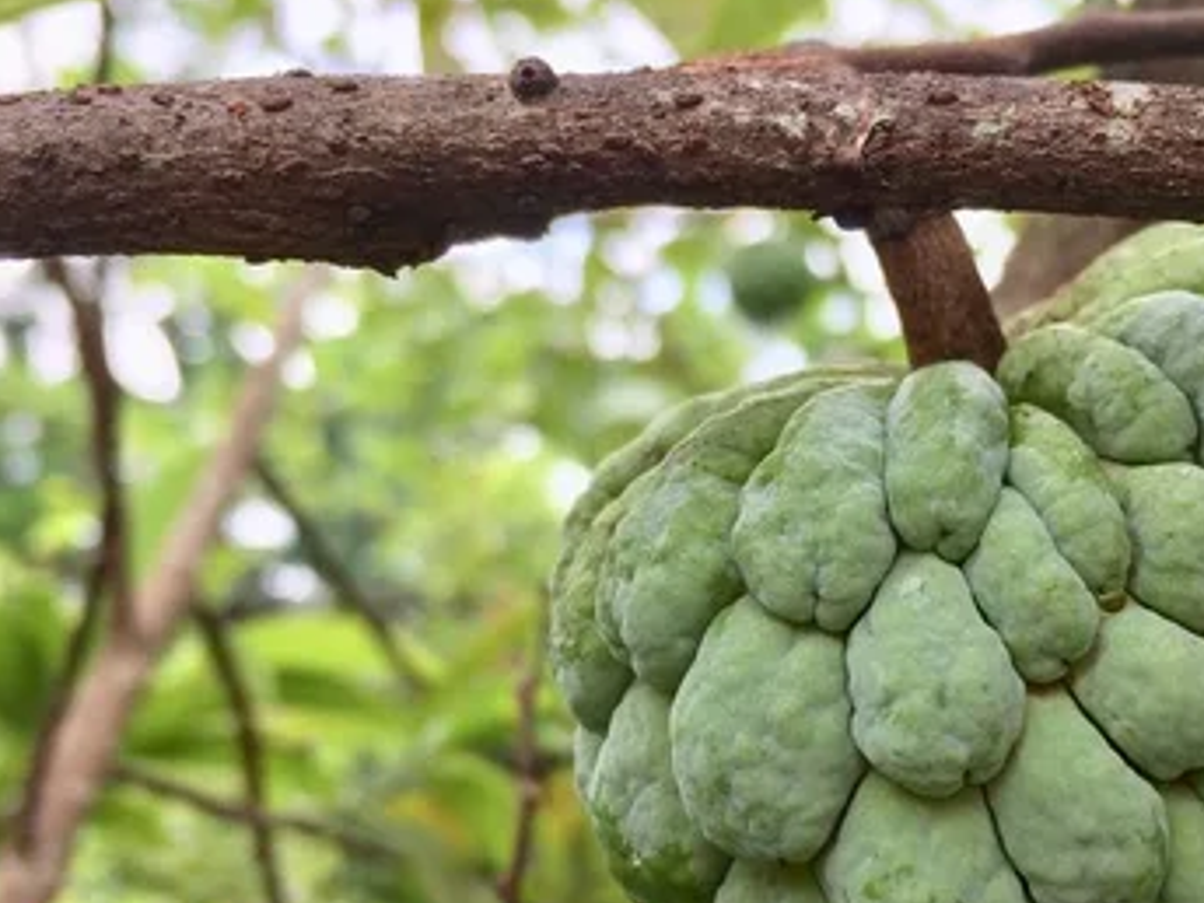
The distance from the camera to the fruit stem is 11 inches.
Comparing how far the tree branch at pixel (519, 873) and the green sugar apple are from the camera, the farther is the tree branch.
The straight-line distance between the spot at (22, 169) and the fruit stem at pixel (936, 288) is 3 inches.
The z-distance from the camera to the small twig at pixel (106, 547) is 18 inches.
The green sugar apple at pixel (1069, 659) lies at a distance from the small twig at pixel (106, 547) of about 9 inches.
